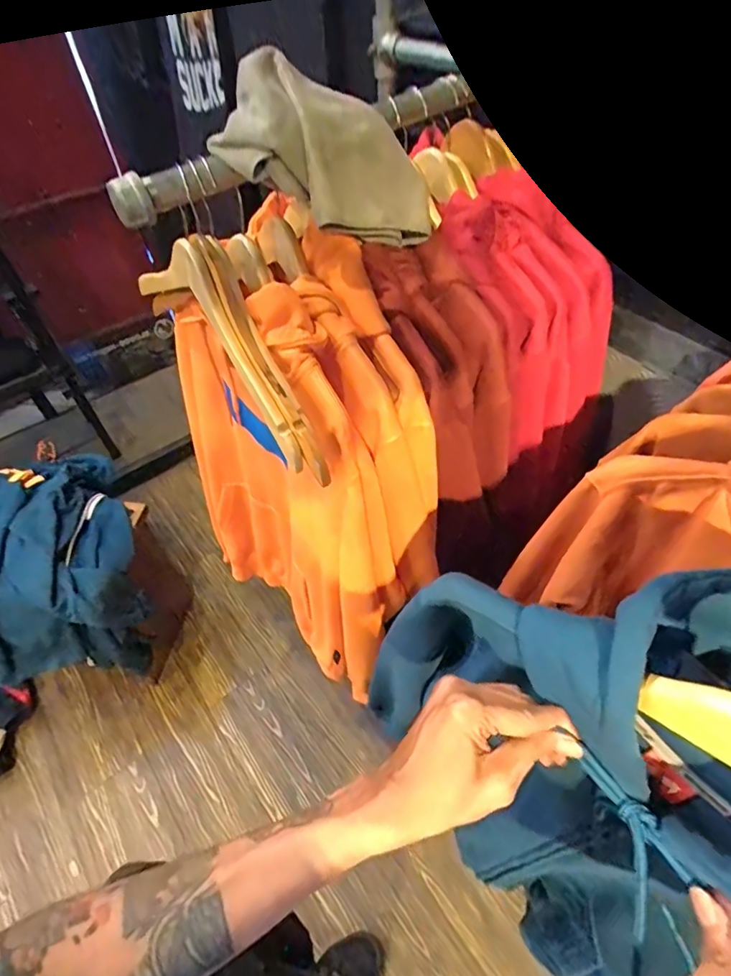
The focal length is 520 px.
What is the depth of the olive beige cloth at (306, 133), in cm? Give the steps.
Edges: (230, 114), (431, 235)
Physical size ≈ 24.6 cm
Size in pixels = √((431 - 230)² + (235 - 114)²) = 235 px
Depth = focal length × physical size / size in pixels = 520 × 24.6 / 235 = 54.4 cm
